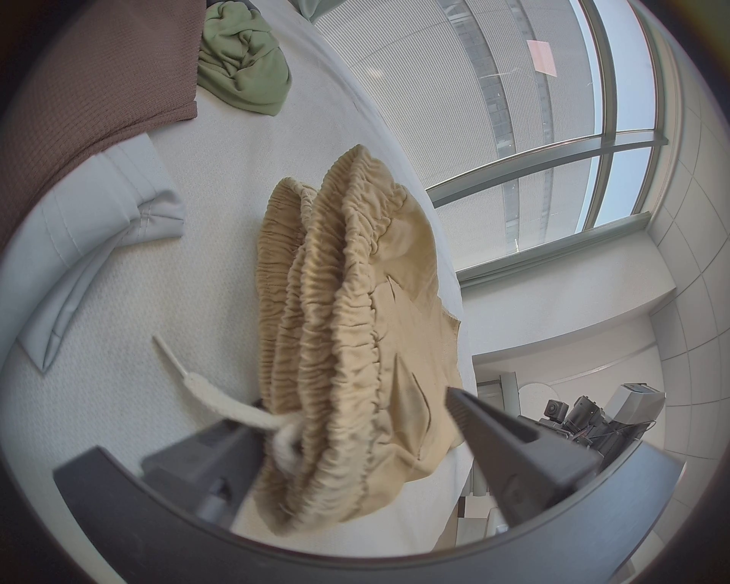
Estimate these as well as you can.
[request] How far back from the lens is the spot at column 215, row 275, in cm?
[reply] 7.4cm.
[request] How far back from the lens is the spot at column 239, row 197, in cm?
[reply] 9.0cm.
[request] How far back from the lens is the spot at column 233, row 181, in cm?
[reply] 8.7cm.
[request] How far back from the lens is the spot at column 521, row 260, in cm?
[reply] 161.2cm.
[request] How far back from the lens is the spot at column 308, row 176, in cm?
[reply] 14.6cm.
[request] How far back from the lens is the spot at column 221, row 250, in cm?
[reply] 7.8cm.
